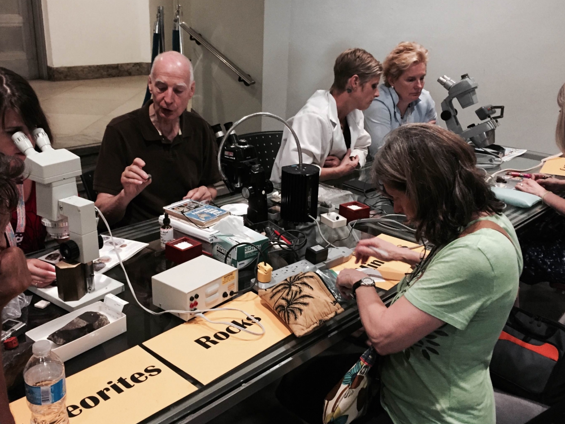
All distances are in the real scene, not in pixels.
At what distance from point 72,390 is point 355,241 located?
3.46 feet

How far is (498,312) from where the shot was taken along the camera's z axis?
3.97ft

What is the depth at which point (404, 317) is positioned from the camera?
1193 millimetres

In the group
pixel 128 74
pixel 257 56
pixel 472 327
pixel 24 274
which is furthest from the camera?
pixel 128 74

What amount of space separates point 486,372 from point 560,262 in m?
1.25

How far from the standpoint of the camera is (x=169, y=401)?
102cm

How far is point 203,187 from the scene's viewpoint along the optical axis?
217 cm

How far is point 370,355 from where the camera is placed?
1.27m

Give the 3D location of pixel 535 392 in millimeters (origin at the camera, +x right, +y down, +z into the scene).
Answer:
(810, 577, 1699)

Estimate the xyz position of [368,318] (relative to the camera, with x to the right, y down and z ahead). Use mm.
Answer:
(209, 257, 1268)

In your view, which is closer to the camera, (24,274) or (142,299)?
(24,274)

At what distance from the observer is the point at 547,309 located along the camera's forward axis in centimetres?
301

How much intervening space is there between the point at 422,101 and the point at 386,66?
1.29 ft

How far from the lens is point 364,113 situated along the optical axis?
3.31 meters

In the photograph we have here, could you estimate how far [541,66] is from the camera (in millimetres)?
4362

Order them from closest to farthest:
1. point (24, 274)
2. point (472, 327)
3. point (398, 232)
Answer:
point (24, 274)
point (472, 327)
point (398, 232)

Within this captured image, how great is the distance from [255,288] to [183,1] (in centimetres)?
378

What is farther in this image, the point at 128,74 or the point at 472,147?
the point at 128,74

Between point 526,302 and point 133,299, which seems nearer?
point 133,299

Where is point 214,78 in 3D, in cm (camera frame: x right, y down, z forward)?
(-56, -110, 421)

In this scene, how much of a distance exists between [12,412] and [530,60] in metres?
4.56

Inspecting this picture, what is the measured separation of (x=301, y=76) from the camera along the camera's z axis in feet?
13.2

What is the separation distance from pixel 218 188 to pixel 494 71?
114 inches
